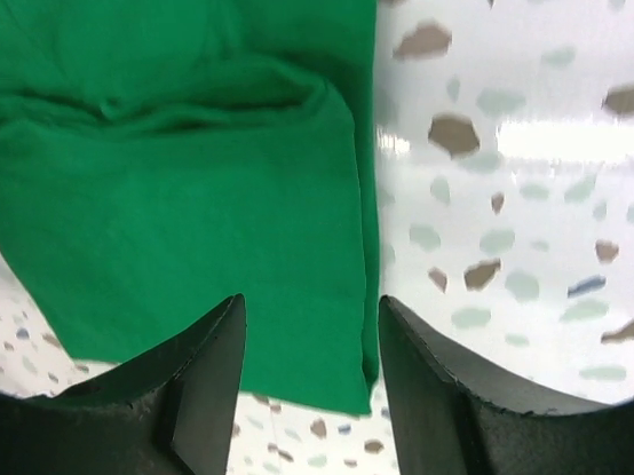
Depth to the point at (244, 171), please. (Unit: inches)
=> 7.8
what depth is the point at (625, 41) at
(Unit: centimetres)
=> 15.2
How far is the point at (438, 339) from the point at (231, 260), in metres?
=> 0.145
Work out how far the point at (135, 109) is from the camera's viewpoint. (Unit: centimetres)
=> 19.4
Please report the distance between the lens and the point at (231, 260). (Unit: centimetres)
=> 22.7
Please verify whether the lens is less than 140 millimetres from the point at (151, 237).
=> No.
